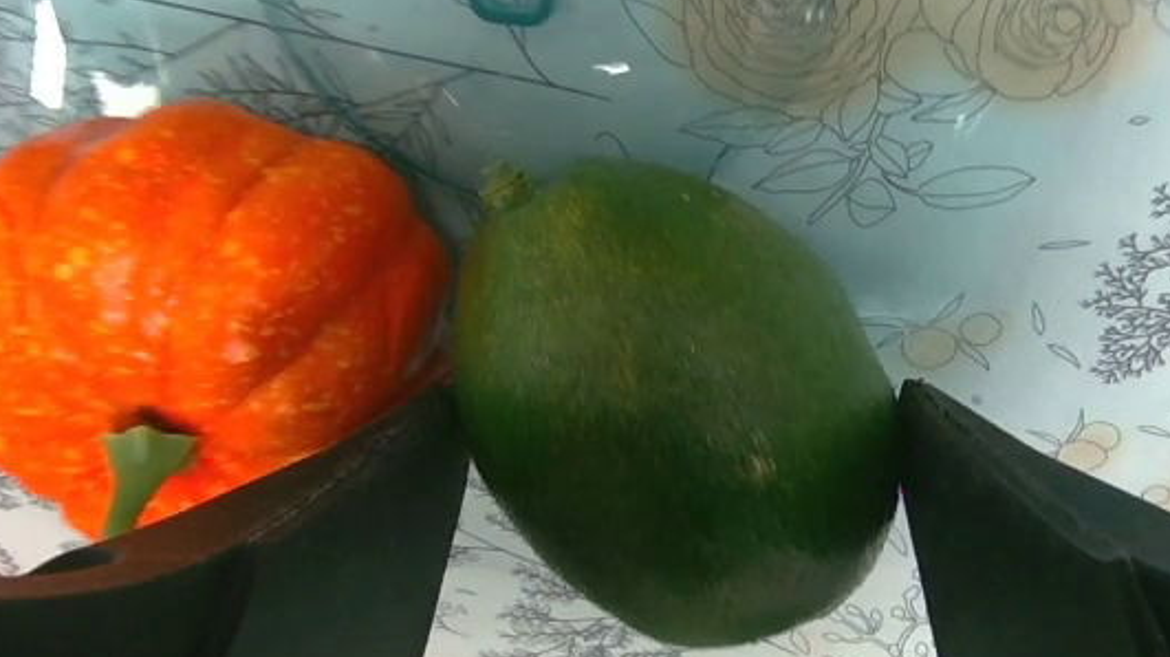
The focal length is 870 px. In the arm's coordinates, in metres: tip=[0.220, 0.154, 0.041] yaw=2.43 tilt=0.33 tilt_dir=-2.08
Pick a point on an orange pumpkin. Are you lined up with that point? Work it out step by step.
Orange pumpkin: at (217, 283)
Going straight down, the gripper lands at: (682, 403)
Gap right in the picture ~ -0.062 m
Gap up in the picture ~ 0.034 m
Picture right, in the arm's axes = (cos(yaw), sin(yaw)) = (cos(2.43), sin(2.43)) = (-0.757, 0.653)
Picture up, in the arm's axes = (-sin(yaw), cos(yaw)) = (-0.653, -0.757)
Move = gap right * picture right + gap up * picture up = -0.062 * (-0.757, 0.653) + 0.034 * (-0.653, -0.757) = (0.025, -0.066) m
New position = tip + move = (0.220, 0.154) + (0.025, -0.066) = (0.245, 0.088) m
Distance to move = sqrt(0.025**2 + (-0.066)**2) = 0.071 m
Lined up (within 0.02 m)? 0.071 >= 0.02, so no
